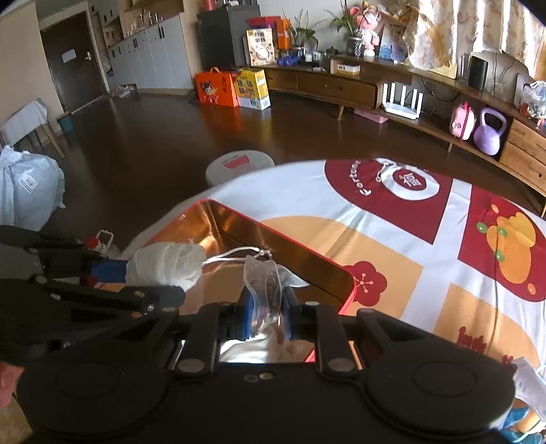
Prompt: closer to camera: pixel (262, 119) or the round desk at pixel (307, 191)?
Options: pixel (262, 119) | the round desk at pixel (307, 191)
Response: the round desk at pixel (307, 191)

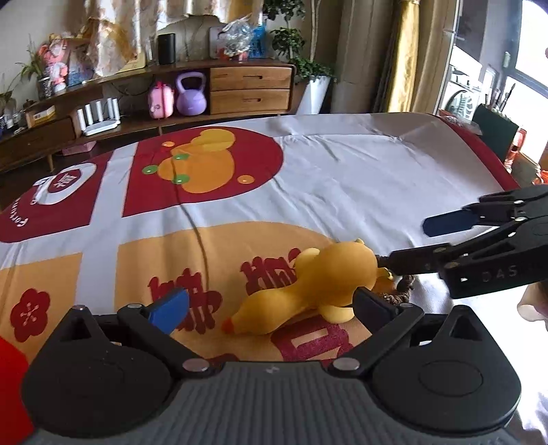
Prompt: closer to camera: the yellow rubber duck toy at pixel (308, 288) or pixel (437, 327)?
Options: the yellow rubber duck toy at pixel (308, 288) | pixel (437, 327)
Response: pixel (437, 327)

